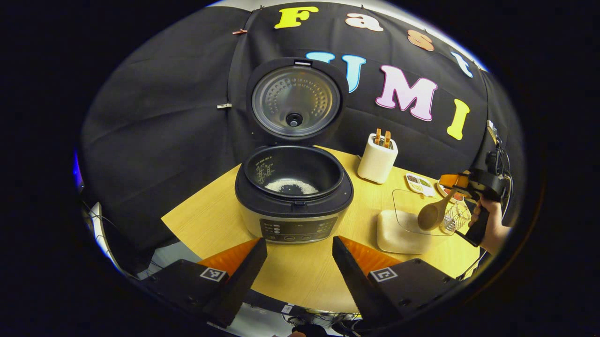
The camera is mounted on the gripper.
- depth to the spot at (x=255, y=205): 8.7 in
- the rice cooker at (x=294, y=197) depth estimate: 9.1 in
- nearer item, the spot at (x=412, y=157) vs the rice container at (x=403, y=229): the rice container at (x=403, y=229)
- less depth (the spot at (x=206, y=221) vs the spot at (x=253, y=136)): the spot at (x=206, y=221)
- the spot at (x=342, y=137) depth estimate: 29.8 in
